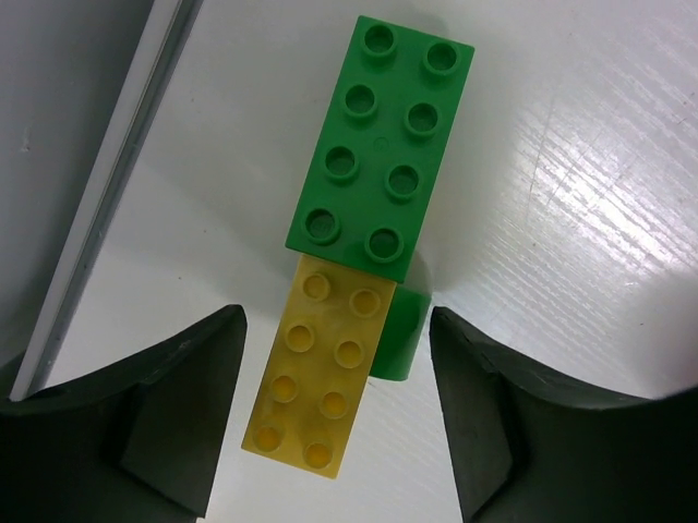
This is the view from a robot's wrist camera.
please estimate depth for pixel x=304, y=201 Around 10.6 centimetres.
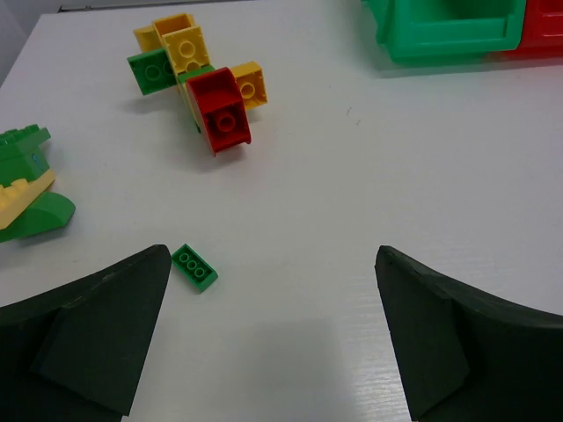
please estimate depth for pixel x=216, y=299 Around 22.2 centimetres.
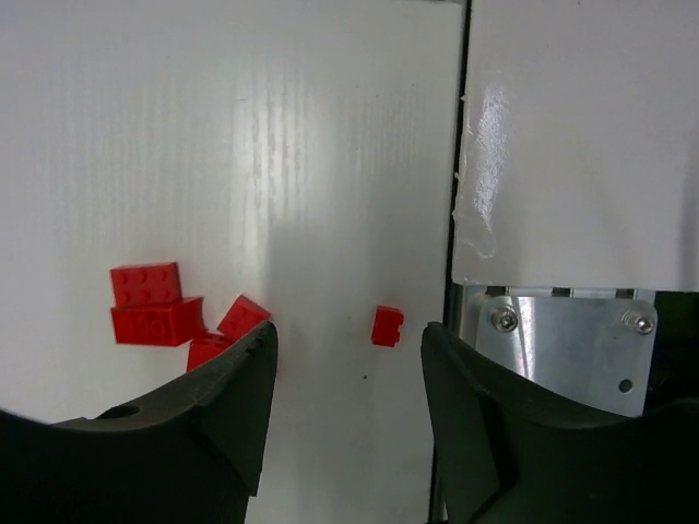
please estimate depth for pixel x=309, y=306 Around 18.5 centimetres.
